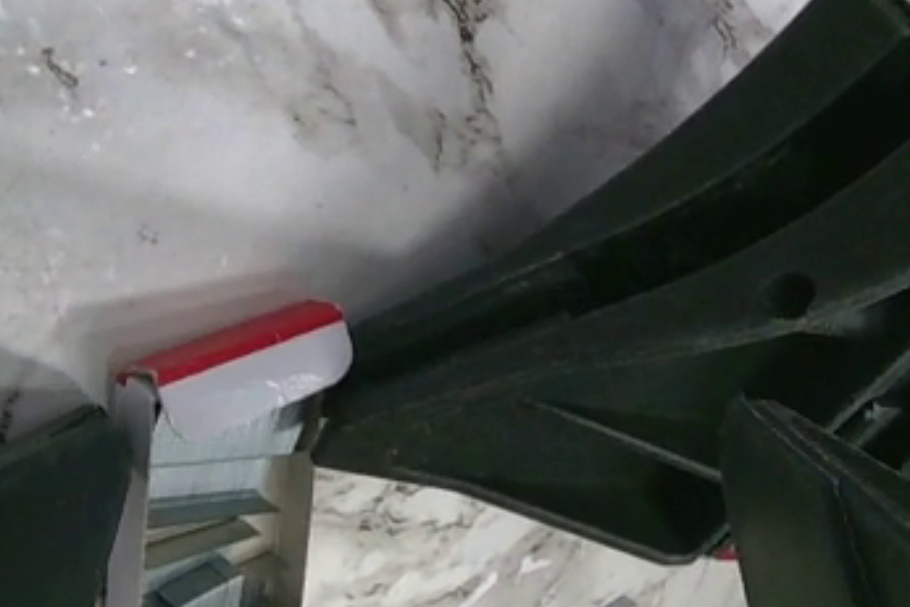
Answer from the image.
Q1. How far apart sideways are the gripper tips and the marble at pixel x=88, y=6, and in what direction?
[A] right 3.9 cm [B] left 3.9 cm
A1. [B]

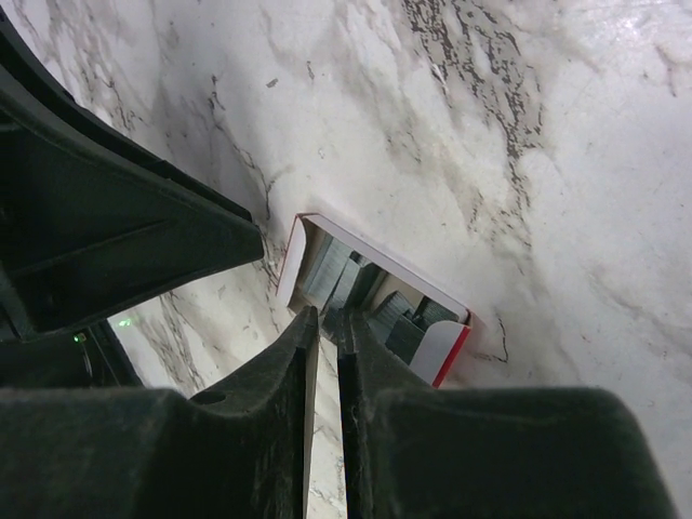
Q2. How far apart sideways are the gripper tips and the marble, and in what direction?
[A] right 4.8 cm [B] left 4.8 cm
A2. [A]

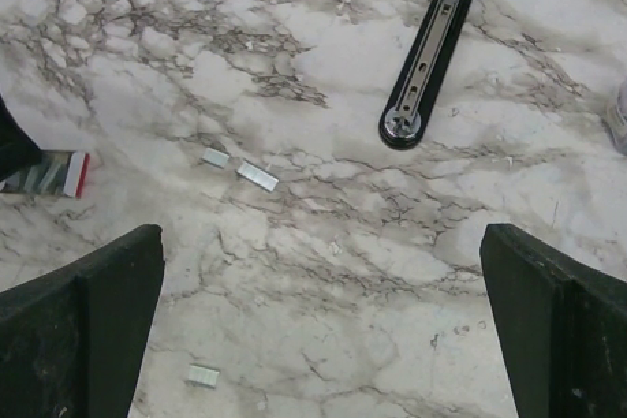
Q3. How far apart sideways are the gripper tips and the marble, and in what direction?
[A] right 8.6 cm [B] left 8.6 cm
A3. [B]

